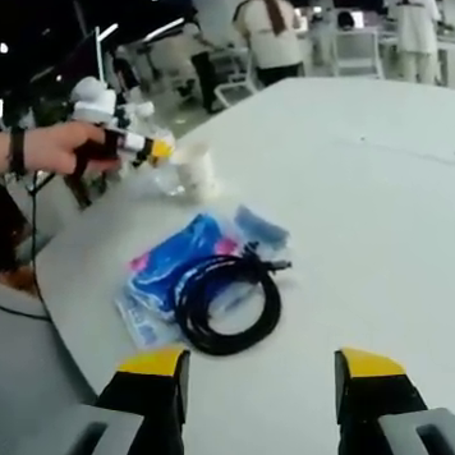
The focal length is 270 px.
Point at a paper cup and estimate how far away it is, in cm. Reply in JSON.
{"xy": [193, 165], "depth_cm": 39.4}
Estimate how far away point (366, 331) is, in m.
0.219
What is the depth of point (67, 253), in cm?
43.5
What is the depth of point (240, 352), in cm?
23.4
